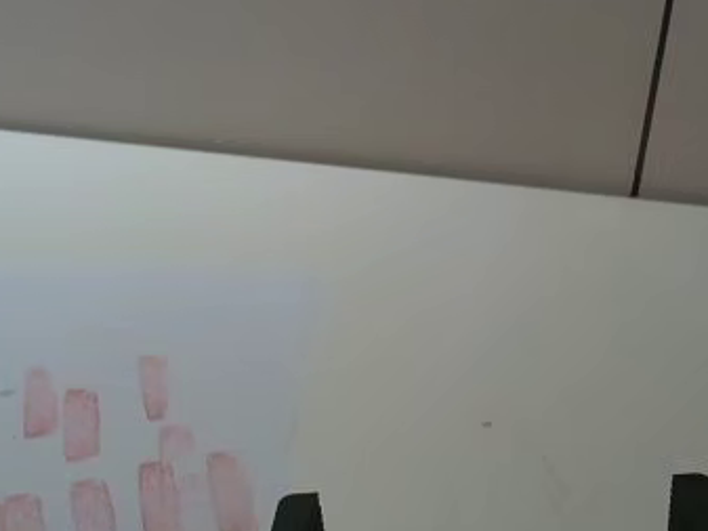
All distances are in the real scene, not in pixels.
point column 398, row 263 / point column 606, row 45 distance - 17.1cm
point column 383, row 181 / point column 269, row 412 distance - 20.2cm
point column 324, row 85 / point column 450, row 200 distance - 10.2cm
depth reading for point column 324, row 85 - 50.6cm
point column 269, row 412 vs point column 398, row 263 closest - Point column 269, row 412
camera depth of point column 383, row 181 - 51.3cm
